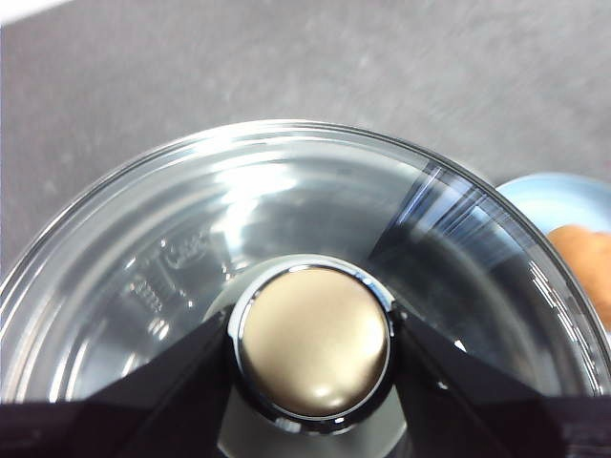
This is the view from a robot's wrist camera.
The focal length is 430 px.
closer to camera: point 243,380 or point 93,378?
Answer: point 243,380
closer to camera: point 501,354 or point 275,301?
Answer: point 275,301
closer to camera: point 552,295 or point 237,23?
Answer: point 552,295
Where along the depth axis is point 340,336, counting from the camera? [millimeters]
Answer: 104 mm
